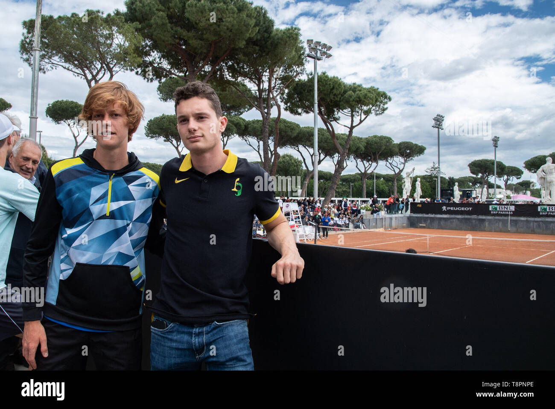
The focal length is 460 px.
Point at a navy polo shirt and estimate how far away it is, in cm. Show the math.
Pixel: (211, 238)
Edge pixels: (192, 323), (227, 151)
Size in the image = √((227 - 192)² + (323 - 151)²) = 176 px
Physical size ≈ 57.8 cm
Distance from the camera = focal length × physical size / size in the image = 460 × 57.8 / 176 = 151.1 cm
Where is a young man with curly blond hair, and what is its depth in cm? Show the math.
Pixel: (92, 245)
Edge pixels: (74, 368), (116, 81)
Size in the image = √((116 - 74)² + (368 - 81)²) = 290 px
Physical size ≈ 100.3 cm
Distance from the camera = focal length × physical size / size in the image = 460 × 100.3 / 290 = 159.1 cm
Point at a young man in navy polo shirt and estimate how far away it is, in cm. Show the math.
Pixel: (212, 243)
Edge pixels: (208, 368), (212, 90)
Size in the image = √((212 - 208)² + (368 - 90)²) = 278 px
Physical size ≈ 91.5 cm
Distance from the camera = focal length × physical size / size in the image = 460 × 91.5 / 278 = 151.4 cm
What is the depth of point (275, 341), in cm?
186.9
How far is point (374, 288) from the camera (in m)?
1.533
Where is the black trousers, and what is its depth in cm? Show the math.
Pixel: (88, 344)
Edge pixels: (38, 347), (141, 351)
Size in the image = √((141 - 38)² + (351 - 347)²) = 103 px
Physical size ≈ 35.4 cm
Distance from the camera = focal length × physical size / size in the image = 460 × 35.4 / 103 = 158.1 cm
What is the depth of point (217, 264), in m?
1.506
